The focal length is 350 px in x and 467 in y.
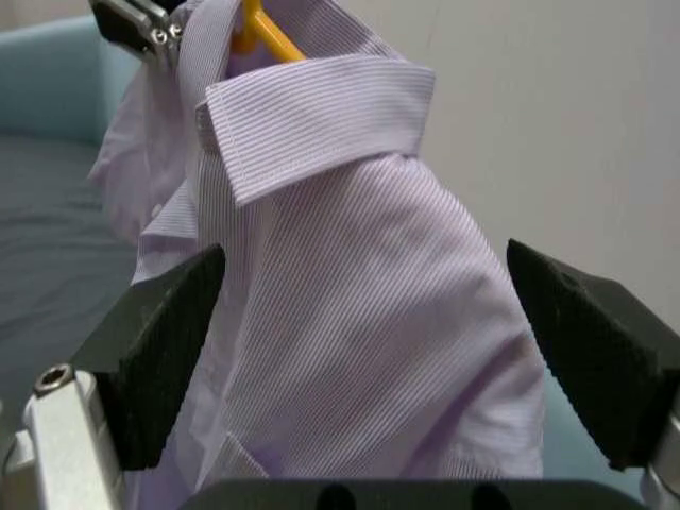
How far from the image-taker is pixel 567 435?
0.489m

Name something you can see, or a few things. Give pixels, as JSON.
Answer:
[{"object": "hanger", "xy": [259, 32]}, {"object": "shirt", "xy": [351, 308]}]

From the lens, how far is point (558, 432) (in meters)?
0.496

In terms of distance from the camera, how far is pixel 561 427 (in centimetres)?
49.4
